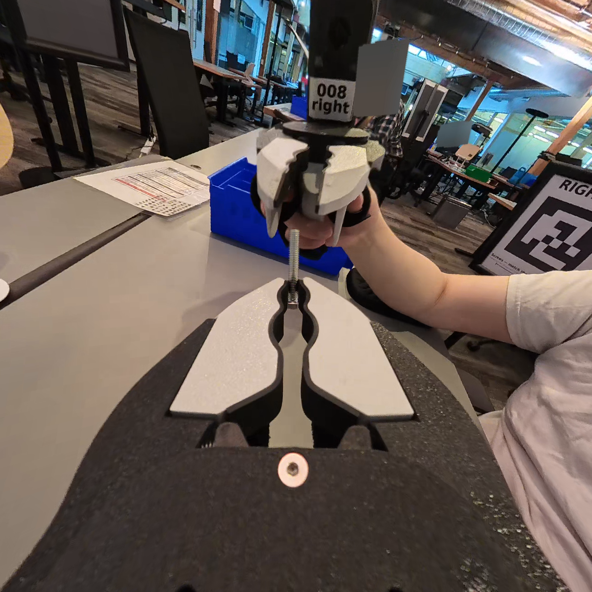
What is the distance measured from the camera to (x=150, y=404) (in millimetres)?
65

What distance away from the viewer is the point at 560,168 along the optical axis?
58.7cm

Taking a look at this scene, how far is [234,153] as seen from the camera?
1046 millimetres

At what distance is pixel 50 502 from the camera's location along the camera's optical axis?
16.8 cm

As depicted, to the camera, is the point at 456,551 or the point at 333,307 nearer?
the point at 456,551

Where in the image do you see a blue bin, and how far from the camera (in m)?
(237, 211), 0.441 m

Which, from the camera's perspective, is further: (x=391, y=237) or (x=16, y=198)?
(x=16, y=198)

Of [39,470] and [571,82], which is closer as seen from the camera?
[39,470]

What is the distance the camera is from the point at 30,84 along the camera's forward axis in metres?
1.257

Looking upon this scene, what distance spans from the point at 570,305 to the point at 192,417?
17.69 inches

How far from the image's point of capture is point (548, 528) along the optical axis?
0.876 feet

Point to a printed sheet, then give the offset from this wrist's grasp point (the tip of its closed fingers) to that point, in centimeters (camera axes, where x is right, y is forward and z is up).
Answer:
[154,189], offset (-30.5, 39.2, 22.3)

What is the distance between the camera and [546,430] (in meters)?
0.308

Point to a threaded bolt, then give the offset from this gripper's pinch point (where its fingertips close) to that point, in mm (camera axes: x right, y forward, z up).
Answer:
(293, 256), offset (0, -13, 13)

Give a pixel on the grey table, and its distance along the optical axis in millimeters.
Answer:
(96,304), 289 millimeters

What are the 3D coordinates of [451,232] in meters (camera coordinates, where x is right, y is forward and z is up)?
(2.365, 3.783, 0.965)

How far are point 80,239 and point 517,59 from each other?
715.9 cm

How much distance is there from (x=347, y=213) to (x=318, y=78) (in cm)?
10.7

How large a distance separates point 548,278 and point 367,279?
0.780 feet

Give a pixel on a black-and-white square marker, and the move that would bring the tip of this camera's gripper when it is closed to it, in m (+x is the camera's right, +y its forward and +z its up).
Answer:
(551, 230), offset (0.631, 0.468, 0.153)

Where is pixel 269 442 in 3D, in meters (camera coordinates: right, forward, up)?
(-0.025, 0.238, -0.140)

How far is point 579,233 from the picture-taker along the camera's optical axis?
1.874ft
